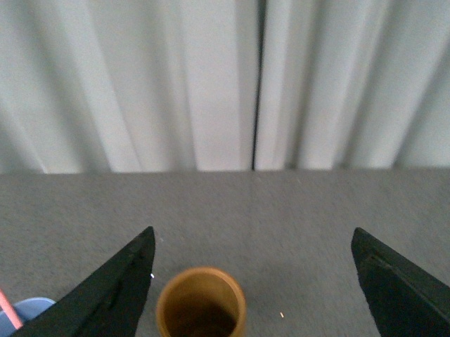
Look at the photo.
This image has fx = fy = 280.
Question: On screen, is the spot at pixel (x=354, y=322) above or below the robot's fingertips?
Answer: Below.

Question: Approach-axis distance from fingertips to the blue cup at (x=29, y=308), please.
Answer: 9.7 cm.

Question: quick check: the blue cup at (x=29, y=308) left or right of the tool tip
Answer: Left.

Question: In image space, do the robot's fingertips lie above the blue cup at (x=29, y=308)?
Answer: Yes.

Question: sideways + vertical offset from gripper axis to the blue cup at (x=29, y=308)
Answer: 20.7 cm to the left, 19.1 cm down.

